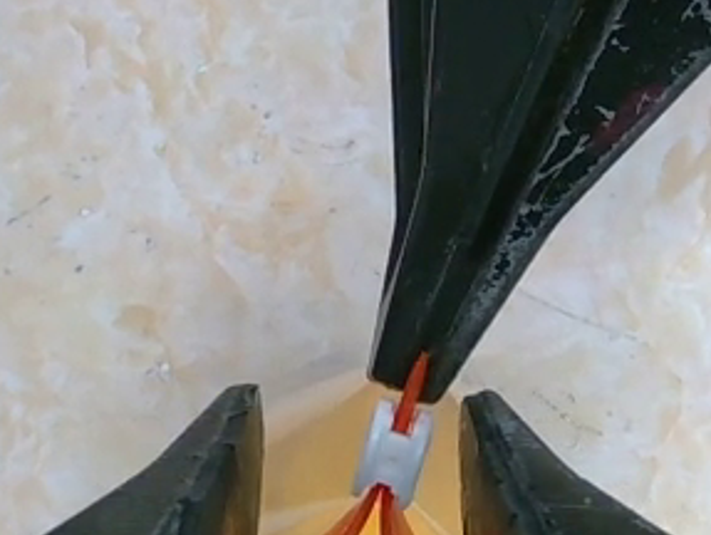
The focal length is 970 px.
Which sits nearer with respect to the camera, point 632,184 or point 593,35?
point 593,35

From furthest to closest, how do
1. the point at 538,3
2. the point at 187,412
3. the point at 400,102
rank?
the point at 187,412, the point at 400,102, the point at 538,3

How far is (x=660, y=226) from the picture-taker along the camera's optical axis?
1.288 feet

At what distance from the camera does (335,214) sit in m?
0.42

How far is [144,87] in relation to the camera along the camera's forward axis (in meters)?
0.45

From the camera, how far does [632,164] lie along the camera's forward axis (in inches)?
15.75

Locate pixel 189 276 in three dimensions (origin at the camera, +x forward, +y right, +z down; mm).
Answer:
(426, -73, 4)

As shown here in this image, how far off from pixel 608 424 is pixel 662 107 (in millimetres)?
279

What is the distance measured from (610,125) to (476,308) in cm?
3.4

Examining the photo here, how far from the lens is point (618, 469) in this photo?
1.234 feet

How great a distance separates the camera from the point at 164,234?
0.43m

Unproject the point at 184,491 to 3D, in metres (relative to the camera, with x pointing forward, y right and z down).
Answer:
(0.101, -0.018, 0.024)

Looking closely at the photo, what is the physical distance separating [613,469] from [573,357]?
0.05 metres

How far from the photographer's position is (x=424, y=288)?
0.454 ft

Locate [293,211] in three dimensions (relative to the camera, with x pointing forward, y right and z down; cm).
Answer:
(42.3, -2.7, -2.4)

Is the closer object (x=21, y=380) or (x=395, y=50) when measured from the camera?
(x=395, y=50)

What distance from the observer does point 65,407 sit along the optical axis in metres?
0.42

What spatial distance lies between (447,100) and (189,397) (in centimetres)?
31.2

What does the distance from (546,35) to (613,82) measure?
0.034 feet

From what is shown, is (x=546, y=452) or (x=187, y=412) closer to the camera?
(x=546, y=452)

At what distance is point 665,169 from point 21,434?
11.75 inches

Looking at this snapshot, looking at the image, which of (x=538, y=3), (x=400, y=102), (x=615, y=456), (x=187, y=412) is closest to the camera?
(x=538, y=3)

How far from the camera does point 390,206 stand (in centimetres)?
41.5
